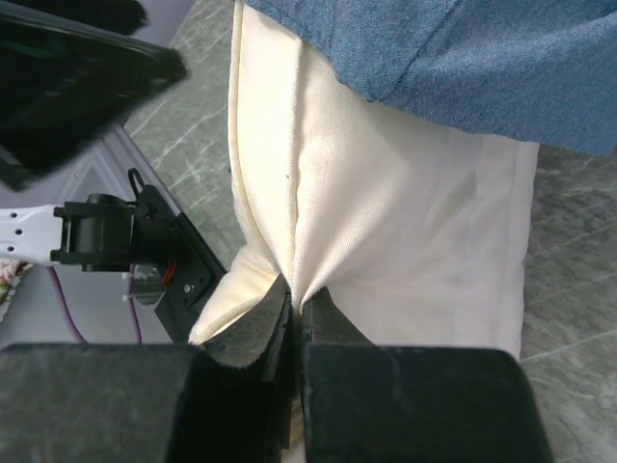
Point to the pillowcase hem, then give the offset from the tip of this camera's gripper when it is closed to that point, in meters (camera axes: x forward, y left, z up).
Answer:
(463, 58), offset (-0.023, -0.055, 0.076)

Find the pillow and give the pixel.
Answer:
(406, 222)

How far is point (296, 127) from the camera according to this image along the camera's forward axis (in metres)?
0.126

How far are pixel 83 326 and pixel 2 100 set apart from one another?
23.55 inches

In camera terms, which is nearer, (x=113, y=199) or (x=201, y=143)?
(x=113, y=199)

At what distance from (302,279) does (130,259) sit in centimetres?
40.1

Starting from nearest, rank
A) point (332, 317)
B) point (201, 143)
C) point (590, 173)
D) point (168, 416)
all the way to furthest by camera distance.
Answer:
1. point (168, 416)
2. point (332, 317)
3. point (590, 173)
4. point (201, 143)

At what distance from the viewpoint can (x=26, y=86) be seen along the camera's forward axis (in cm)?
14.2

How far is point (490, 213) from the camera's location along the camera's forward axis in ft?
0.878

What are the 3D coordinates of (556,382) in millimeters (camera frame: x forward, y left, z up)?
(300, -193, -123)

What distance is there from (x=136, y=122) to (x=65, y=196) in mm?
228

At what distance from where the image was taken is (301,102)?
0.128 m

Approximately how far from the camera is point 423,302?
19.8 cm

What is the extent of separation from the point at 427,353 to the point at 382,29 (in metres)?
0.118

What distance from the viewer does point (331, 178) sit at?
0.409 feet

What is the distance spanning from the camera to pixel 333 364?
33 mm

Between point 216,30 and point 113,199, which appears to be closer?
point 113,199

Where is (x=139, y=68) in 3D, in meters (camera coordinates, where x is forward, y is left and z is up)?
(0.160, 0.075, 0.069)

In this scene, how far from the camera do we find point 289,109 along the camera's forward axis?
127mm
